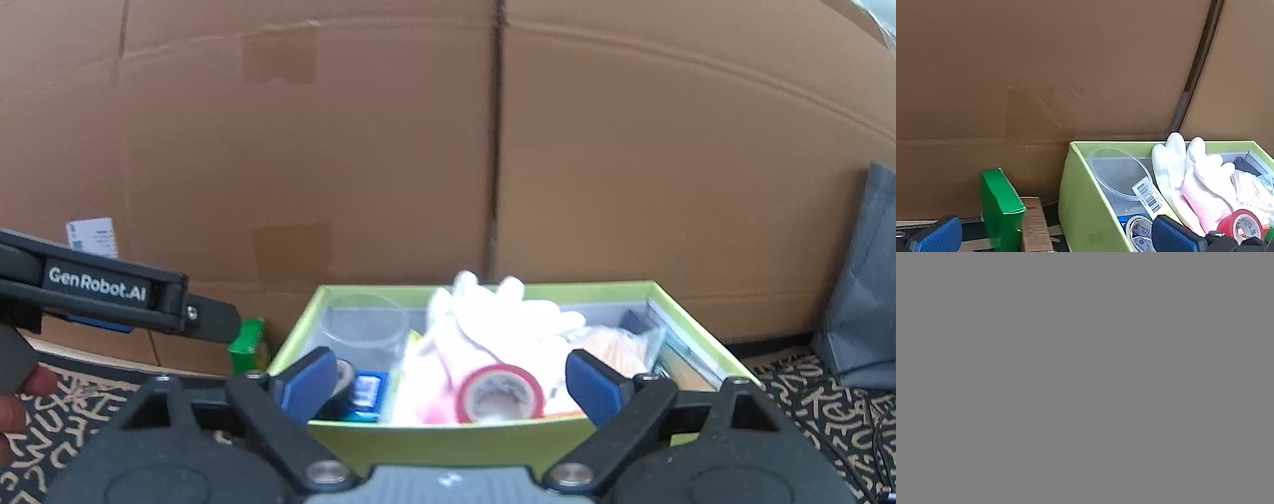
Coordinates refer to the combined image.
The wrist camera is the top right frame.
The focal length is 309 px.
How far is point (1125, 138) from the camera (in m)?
0.325
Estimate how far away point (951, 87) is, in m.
0.240
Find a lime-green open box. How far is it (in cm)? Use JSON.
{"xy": [1093, 226], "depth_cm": 26.0}
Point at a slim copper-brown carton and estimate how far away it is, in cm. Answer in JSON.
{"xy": [1038, 243], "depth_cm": 25.9}
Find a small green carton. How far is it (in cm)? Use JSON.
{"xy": [1001, 214], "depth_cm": 25.2}
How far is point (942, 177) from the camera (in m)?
0.280
